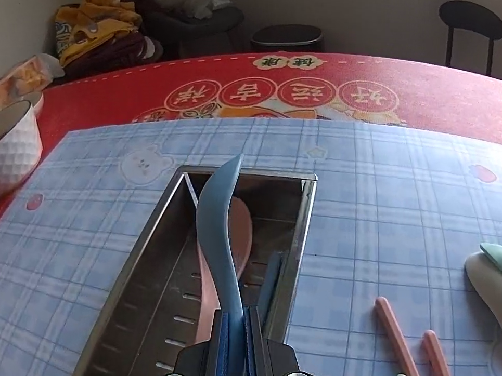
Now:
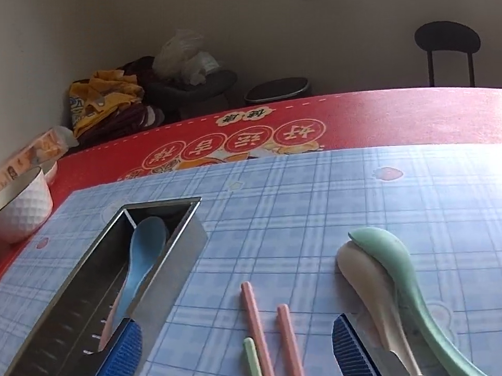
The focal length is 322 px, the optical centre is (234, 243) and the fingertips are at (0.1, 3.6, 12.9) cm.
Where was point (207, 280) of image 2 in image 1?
[322, 288]
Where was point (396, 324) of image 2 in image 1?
out of view
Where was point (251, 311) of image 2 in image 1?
[397, 337]
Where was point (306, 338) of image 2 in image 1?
[452, 369]
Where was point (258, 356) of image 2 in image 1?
out of view
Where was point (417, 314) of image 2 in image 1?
out of view
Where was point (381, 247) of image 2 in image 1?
out of view
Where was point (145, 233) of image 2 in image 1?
[236, 218]
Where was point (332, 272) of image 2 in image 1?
[463, 290]
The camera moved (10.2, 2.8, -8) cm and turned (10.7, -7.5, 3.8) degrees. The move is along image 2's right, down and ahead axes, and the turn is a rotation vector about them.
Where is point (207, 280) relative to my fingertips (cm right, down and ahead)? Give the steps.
Same point in image 1: (322, 288)
Lens distortion: small
Corrected for the turn = (322, 288) rotated by (-10.7, 7.5, -3.8) degrees = (380, 347)
Shift in x = 380 - 207 = 173 px
Pixels from centre = 380 - 234 = 146 px
Depth = (focal length * move right - pixels from centre * move ahead) / shift = (322 * 10.2 - 146 * (-8)) / 173 = (3284.4 - (-1168)) / 173 = 4452.4 / 173 = 25.7 cm
Right of the camera = (x - centre x) * depth / focal length = (207 - 234) * 25.7 / 322 = -2.2 cm
Down from the camera = (y - centre y) * depth / focal length = (280 - 243) * 25.7 / 322 = 3.0 cm
From the fingertips = (right, down, depth) - fingertips = (-2.2, 3.0, 25.7) - (0.1, 3.6, 12.9) = (-2.3, -0.6, 12.8) cm
Would the fingertips close on that exact spot? no
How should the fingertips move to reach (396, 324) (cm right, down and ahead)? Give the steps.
Same point in image 1: out of view, so can't triangulate
Depth by eye: about 16.5 cm
Right of the camera: about 9.4 cm
Down from the camera: about 4.7 cm
From the fingertips = (right, down, depth) - fingertips = (9.4, 4.7, 16.5) - (0.1, 3.6, 12.9) = (9.3, 1.1, 3.6) cm
Would the fingertips close on that exact spot? no
